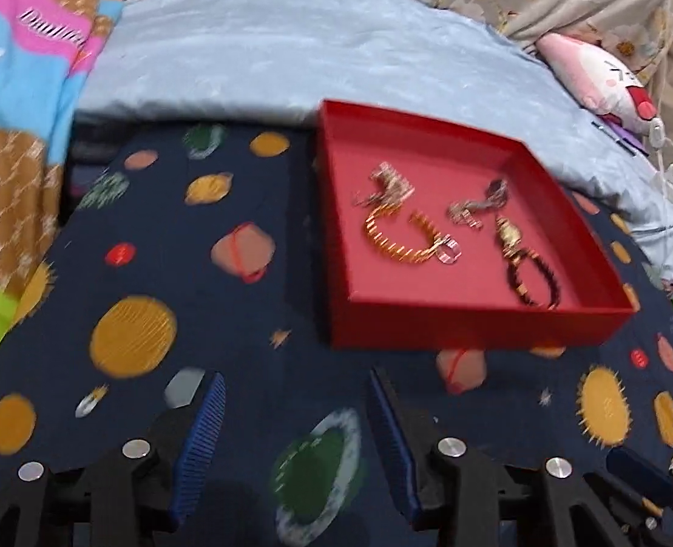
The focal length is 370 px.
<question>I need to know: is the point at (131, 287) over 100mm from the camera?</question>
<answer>Yes.</answer>
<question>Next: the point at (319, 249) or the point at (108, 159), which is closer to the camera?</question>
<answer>point at (319, 249)</answer>
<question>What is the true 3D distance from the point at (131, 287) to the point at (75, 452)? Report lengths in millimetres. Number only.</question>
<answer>111</answer>
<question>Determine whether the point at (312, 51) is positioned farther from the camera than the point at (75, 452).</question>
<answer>Yes.</answer>
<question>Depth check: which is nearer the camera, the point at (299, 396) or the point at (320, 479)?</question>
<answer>point at (320, 479)</answer>
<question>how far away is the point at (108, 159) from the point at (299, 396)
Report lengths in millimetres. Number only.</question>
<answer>314</answer>
